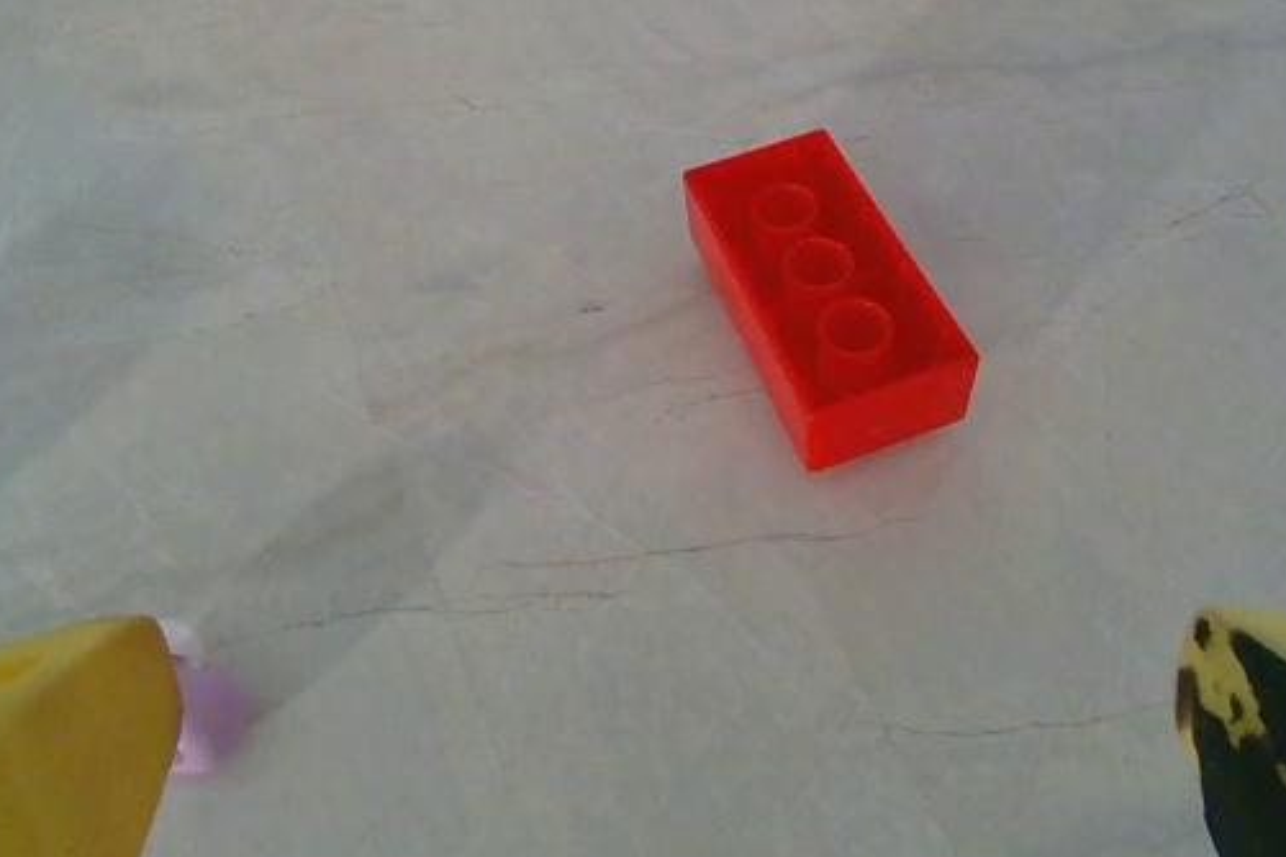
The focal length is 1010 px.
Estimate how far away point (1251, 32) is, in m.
0.251
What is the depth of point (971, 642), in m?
0.164
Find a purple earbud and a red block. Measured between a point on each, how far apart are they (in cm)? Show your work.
Purple earbud: pixel (204, 719), depth ≈ 15.5 cm
Red block: pixel (827, 298), depth ≈ 18.1 cm
Offset across the image ≈ 12.0 cm
Depth offset = 18.1 − 15.5 = 2.6 cm
Distance = √(offset across the image² + depth offset²) = √(12.0² + 2.6²) = 12.3 cm
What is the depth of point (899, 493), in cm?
18.2
